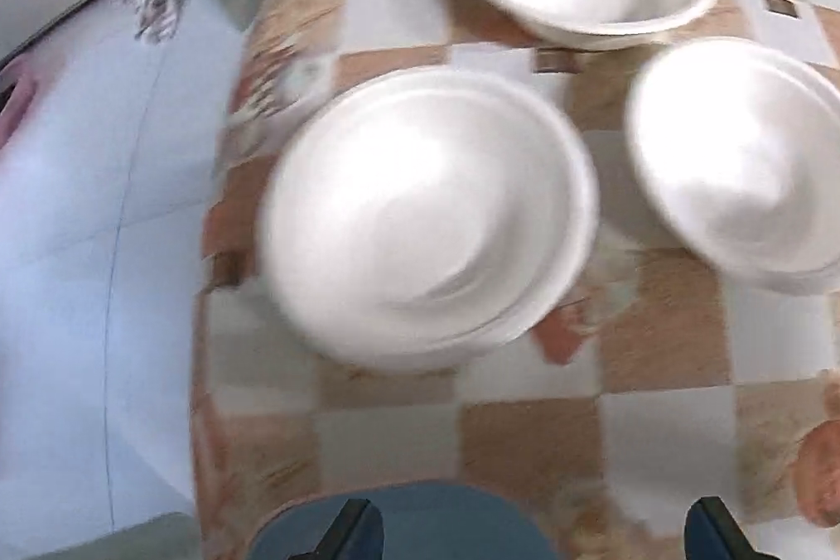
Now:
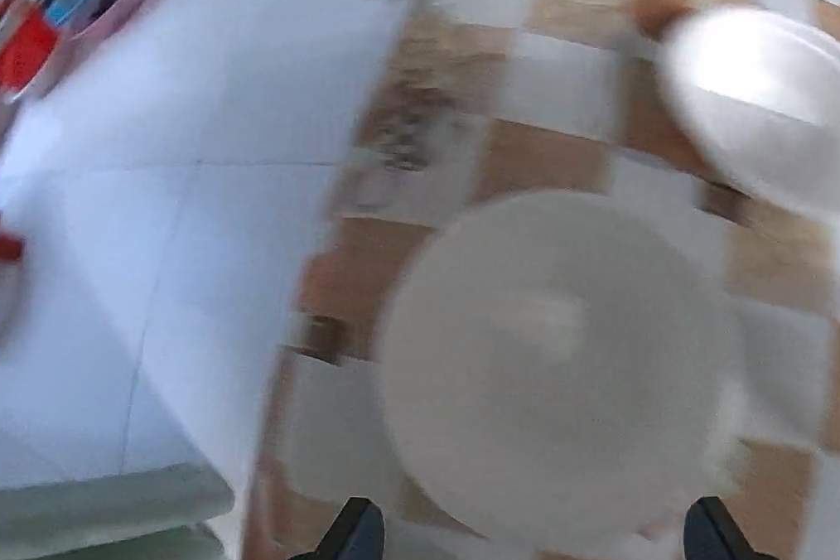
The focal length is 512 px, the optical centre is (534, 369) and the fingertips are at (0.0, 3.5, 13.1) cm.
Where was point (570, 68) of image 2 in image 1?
out of view
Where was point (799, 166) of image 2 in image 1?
[619, 12]
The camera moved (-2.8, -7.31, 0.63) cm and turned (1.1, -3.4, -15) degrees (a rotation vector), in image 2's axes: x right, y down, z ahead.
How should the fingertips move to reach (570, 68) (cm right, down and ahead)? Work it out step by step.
Match in image 1: out of view, so can't triangulate
Depth ≈ 26.4 cm
Right of the camera ≈ 2.1 cm
Down from the camera ≈ -17.8 cm
From the fingertips = (right, down, depth) − fingertips = (2.1, -17.8, 26.4) − (0.0, 3.5, 13.1) = (2.1, -21.3, 13.3) cm
Between the fingers? no
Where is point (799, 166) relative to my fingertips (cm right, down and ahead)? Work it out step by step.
Match in image 1: (619, 12)
Lens distortion: too large to triangulate
Depth ≈ 24.3 cm
Right of the camera ≈ 14.9 cm
Down from the camera ≈ -11.4 cm
From the fingertips = (right, down, depth) − fingertips = (14.9, -11.4, 24.3) − (0.0, 3.5, 13.1) = (14.9, -14.9, 11.2) cm
Between the fingers? no
